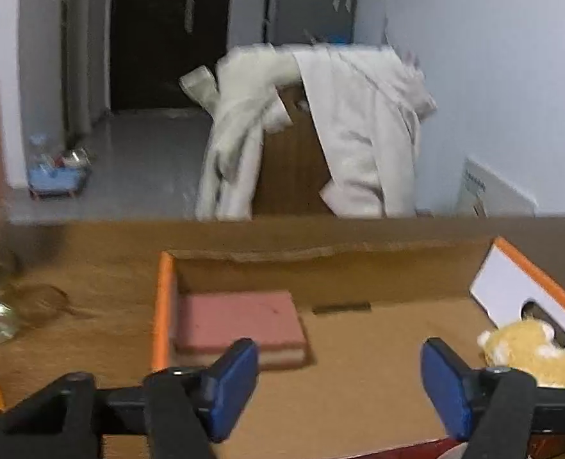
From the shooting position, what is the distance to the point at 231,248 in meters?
0.57

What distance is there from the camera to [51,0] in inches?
103.17

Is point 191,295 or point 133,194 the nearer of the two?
point 191,295

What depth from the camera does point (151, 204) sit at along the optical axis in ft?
8.46

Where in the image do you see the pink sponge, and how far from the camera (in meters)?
[241, 326], 0.382 meters

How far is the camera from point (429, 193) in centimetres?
190.3

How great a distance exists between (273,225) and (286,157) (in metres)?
0.53

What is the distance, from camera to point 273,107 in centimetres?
109.9

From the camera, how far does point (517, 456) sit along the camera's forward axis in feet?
0.20

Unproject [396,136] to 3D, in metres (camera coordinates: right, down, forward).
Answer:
(0.270, -0.225, 1.106)

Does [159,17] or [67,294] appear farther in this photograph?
[159,17]

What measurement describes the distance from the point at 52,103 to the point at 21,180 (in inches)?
27.72

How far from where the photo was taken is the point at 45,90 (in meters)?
2.76

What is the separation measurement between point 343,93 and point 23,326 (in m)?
0.90

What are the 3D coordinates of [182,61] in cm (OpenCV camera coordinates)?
(-99.7, -161.8, 439.8)

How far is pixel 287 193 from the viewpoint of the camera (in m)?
1.17

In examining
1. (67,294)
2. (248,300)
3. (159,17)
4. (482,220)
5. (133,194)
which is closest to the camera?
(248,300)

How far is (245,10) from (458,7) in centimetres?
314.7
